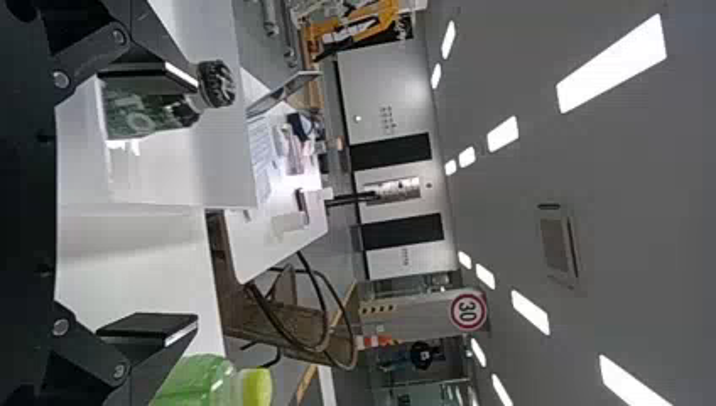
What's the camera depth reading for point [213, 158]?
0.49m
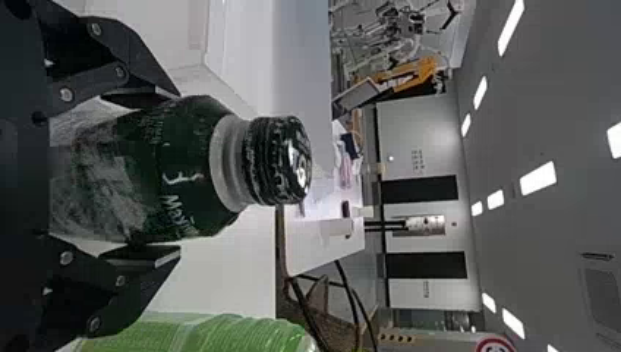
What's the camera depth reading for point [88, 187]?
0.12m
